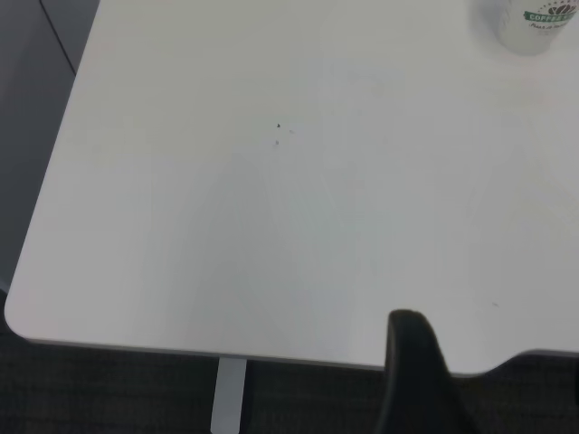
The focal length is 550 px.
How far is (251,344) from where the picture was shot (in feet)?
1.543

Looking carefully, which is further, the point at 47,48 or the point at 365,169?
the point at 47,48

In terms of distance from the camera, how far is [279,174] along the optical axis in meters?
0.540

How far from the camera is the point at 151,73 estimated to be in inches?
23.28

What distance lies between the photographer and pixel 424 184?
53.6 cm

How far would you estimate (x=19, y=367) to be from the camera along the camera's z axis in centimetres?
126.9

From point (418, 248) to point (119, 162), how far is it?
298mm

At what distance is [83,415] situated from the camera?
122.4 centimetres

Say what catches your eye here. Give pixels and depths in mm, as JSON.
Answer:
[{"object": "leg", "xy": [231, 398], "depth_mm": 1221}]

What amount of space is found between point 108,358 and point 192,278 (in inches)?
35.04

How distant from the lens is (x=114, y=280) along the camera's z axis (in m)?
0.494

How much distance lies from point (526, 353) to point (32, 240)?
44.5 cm

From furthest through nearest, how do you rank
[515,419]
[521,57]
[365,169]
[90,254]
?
[515,419] → [521,57] → [365,169] → [90,254]

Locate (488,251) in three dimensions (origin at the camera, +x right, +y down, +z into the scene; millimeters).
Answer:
(175, 26, 506)

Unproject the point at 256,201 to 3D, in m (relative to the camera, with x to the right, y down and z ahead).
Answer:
(-0.037, -0.021, 0.527)

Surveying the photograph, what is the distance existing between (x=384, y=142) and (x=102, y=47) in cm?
32.2

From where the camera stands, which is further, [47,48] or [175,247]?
[47,48]

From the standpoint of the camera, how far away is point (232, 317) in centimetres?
48.0
